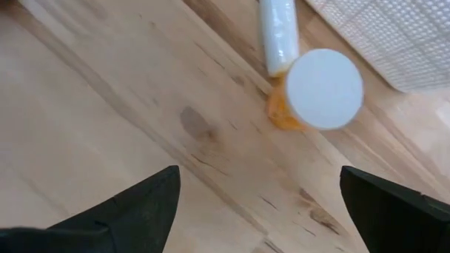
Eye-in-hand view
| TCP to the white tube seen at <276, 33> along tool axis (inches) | 3.9 |
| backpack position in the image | not visible |
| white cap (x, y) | <317, 93> |
